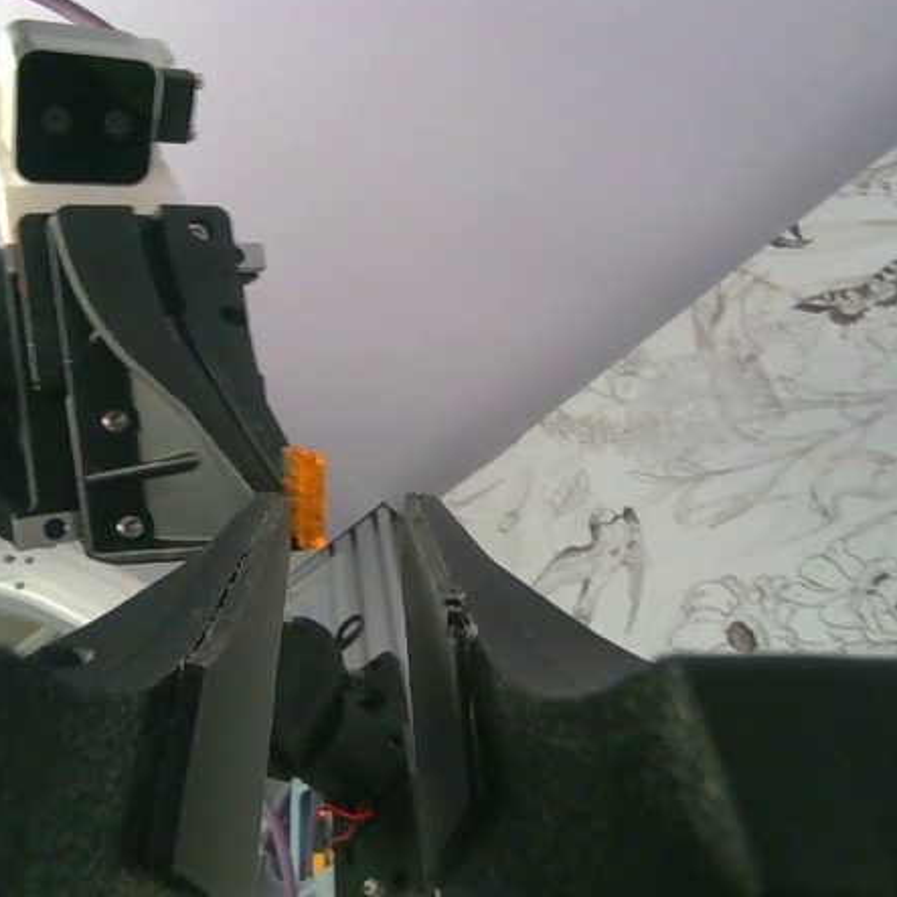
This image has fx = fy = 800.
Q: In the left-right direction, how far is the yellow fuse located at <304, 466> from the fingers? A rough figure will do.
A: Left: 4 mm.
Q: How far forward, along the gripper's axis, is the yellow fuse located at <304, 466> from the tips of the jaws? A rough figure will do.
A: Approximately 10 mm.
